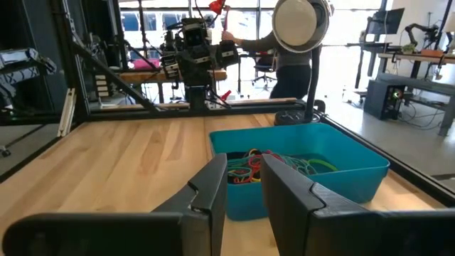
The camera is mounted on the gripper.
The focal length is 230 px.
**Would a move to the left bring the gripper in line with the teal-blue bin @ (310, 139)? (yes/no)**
No

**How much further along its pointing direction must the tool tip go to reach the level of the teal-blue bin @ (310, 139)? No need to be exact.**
37 cm

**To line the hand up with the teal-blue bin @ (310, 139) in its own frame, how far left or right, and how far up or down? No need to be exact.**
Right 17 cm, down 14 cm

